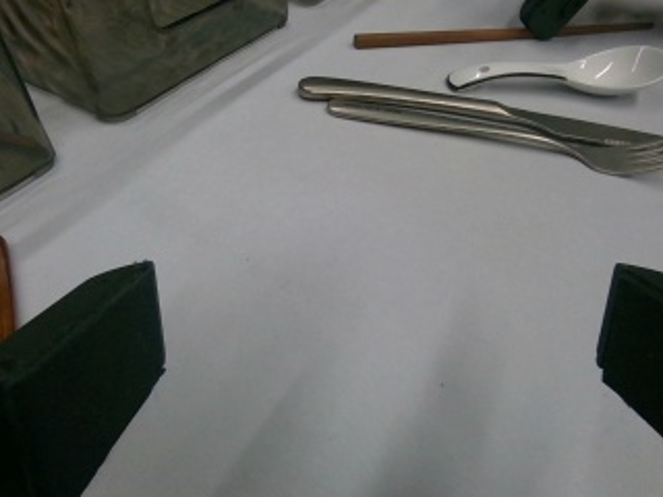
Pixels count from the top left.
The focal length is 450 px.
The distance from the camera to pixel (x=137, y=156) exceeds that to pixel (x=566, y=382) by 5 cm.
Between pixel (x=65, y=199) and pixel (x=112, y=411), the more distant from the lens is pixel (x=65, y=199).
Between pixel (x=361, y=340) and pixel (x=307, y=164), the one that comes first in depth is pixel (x=361, y=340).
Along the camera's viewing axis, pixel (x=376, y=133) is 23 cm out.
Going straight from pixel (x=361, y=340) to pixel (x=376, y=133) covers 12 cm.
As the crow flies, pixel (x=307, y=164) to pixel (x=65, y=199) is 10 cm.
